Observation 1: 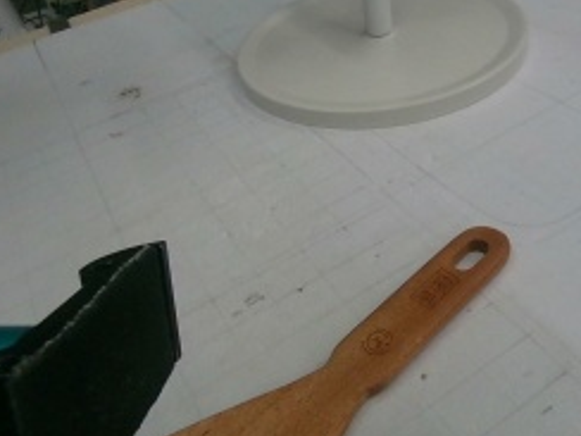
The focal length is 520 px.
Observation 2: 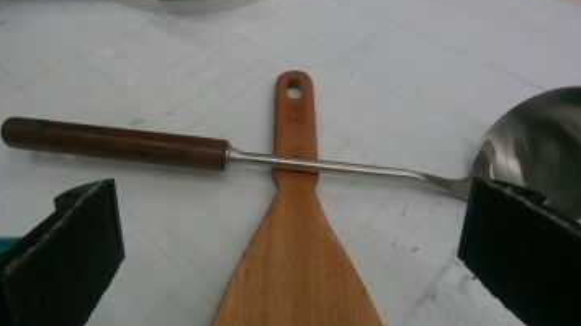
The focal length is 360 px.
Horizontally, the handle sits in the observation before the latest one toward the right.
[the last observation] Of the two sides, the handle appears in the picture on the left.
